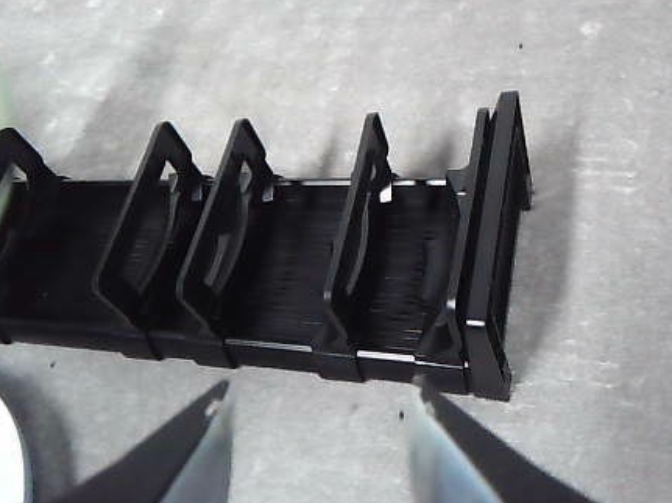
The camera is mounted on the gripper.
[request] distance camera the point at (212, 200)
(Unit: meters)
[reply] 0.336 meters from the camera.
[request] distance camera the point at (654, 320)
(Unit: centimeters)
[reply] Looks like 32.1 centimeters.
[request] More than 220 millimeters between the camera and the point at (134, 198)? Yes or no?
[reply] yes
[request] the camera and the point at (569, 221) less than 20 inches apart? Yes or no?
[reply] yes
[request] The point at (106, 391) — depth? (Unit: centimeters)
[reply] 39.4 centimeters, roughly.
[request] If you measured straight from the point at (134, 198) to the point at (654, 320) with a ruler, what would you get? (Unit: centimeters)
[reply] Looks like 25.4 centimeters.
